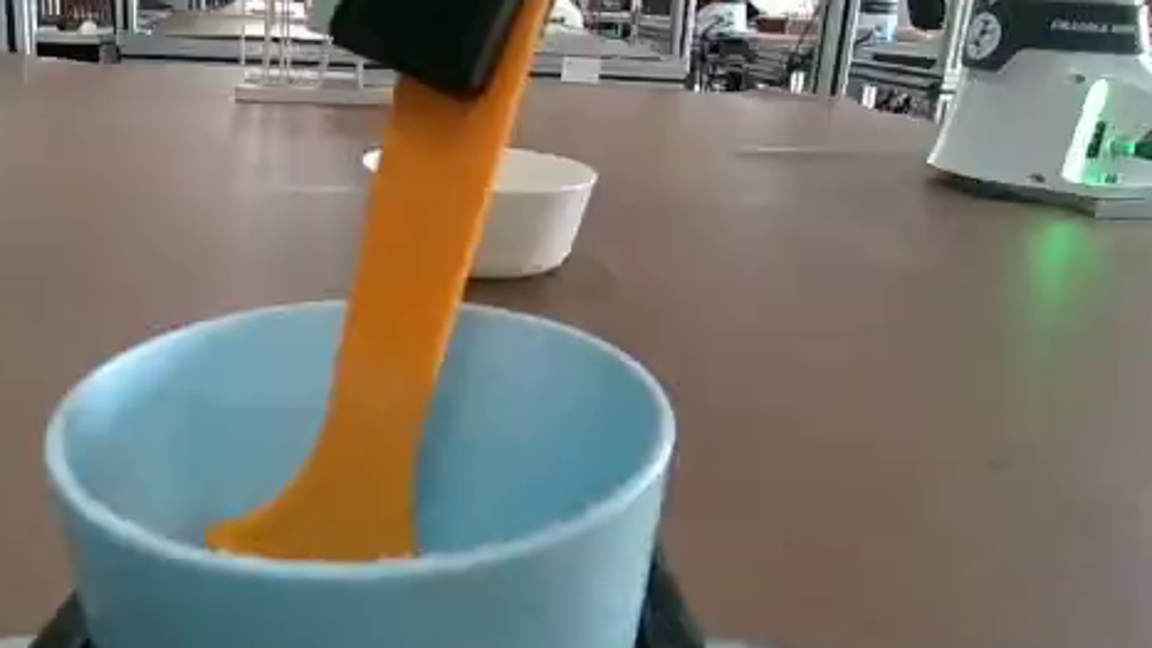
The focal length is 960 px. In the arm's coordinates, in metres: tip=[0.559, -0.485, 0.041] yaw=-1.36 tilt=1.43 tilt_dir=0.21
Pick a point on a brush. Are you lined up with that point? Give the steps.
Brush: at (396, 367)
Spot straight below the gripper: (396, 567)
Gap right in the image ~ 0.000 m
Gap up in the image ~ -0.007 m, ignoring height (the point only appears above the landing spot because of the viewpoint)
Image right, in the arm's axes = (cos(yaw), sin(yaw)) = (cos(-1.36), sin(-1.36)) = (0.209, -0.978)
Image up, in the arm's axes = (-sin(yaw), cos(yaw)) = (0.978, 0.209)
Move = gap right * image right + gap up * image up = 0.000 * (0.209, -0.978) + (-0.007) * (0.978, 0.209) = (-0.007, -0.001) m
Target = tip + move = (0.559, -0.485) + (-0.007, -0.001) = (0.552, -0.486) m
Length of the move = sqrt((-0.007)**2 + (-0.001)**2) = 0.007 m
Lined up (within 0.02 m)? 0.007 < 0.02, so yes
